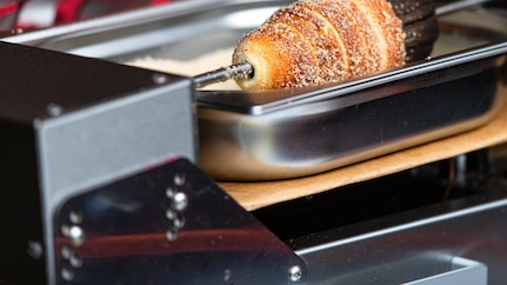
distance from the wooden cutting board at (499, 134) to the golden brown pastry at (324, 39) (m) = 0.16
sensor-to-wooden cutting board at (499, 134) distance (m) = 1.43
